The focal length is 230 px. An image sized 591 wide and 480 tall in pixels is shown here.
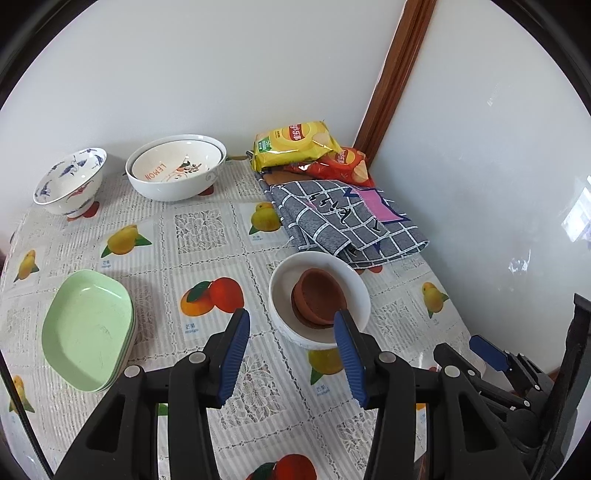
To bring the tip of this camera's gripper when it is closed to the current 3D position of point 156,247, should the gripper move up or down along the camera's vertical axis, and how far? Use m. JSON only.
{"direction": "up", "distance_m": 0.048}

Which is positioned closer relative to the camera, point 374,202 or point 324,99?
point 374,202

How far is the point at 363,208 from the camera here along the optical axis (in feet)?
1.360

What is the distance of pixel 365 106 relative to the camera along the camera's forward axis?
1.762 feet

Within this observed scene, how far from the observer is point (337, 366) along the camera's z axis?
25.8 cm

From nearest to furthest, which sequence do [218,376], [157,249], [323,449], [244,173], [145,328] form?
[218,376]
[323,449]
[145,328]
[157,249]
[244,173]

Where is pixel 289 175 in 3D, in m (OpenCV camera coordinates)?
(-0.004, -0.177, 0.474)

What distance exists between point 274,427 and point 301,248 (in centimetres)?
24.6

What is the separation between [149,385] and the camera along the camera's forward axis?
0.061 metres

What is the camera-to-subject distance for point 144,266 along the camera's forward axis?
0.277 m

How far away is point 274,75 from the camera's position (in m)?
0.392

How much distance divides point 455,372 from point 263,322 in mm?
237

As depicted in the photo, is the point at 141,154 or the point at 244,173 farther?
the point at 244,173

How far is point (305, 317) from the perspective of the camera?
242 millimetres

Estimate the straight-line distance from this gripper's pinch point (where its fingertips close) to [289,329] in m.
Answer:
0.091

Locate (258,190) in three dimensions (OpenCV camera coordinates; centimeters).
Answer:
(-6.5, -13.1, 43.3)

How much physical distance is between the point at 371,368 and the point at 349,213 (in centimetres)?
36.4

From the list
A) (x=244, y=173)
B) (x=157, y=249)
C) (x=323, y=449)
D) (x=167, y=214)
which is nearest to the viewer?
(x=323, y=449)

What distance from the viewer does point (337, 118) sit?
21.48 inches

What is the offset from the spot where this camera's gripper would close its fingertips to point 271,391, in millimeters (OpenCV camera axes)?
(-23, 116, 92)

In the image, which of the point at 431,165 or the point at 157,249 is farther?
the point at 431,165

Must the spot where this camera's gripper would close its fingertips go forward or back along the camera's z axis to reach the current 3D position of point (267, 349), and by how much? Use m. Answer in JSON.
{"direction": "forward", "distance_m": 0.124}

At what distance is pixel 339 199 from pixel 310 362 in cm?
28.3

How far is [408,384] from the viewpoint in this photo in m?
0.060

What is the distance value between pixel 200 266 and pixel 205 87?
0.377 m

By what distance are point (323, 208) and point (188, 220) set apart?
228mm

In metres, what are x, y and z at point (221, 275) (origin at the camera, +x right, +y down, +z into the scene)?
(-0.096, 0.026, 0.301)
